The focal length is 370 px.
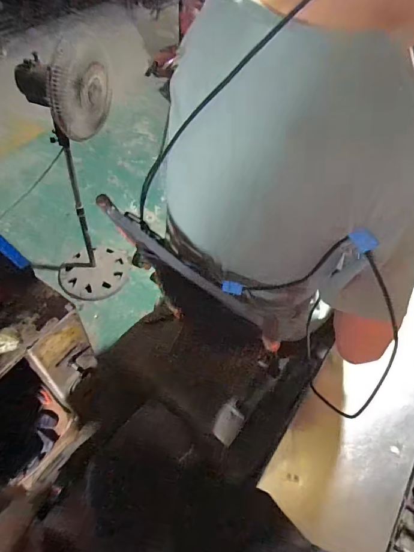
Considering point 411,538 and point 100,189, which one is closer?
point 411,538

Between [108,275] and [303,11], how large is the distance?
134.8 centimetres

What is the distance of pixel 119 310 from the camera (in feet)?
5.12

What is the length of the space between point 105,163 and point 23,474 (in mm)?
1623

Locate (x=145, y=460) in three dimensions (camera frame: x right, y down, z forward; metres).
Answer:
(-0.174, 0.523, 1.048)

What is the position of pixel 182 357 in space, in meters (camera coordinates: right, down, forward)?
(-0.077, 0.254, 1.149)

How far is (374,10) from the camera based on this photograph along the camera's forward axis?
42.7 centimetres

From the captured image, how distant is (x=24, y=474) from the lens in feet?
2.47

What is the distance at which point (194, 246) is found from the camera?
61.2cm

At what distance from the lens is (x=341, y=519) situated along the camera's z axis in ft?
1.92

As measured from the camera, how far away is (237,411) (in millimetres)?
1095

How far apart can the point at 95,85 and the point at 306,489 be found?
104.9cm

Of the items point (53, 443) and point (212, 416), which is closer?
point (53, 443)

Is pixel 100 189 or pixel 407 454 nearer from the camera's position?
pixel 407 454

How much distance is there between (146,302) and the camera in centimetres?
158.0

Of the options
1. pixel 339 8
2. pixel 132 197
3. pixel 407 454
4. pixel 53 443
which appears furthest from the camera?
pixel 132 197

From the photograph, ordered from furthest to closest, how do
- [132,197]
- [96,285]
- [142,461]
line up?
[132,197]
[96,285]
[142,461]

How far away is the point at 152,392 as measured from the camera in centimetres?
112.6

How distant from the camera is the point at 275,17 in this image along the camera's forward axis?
43.7 cm

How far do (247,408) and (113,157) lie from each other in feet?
5.17

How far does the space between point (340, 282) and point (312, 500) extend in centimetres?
37.3

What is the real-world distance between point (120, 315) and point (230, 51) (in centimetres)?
123.7

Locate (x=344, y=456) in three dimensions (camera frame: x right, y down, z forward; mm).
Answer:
(237, 310, 637)
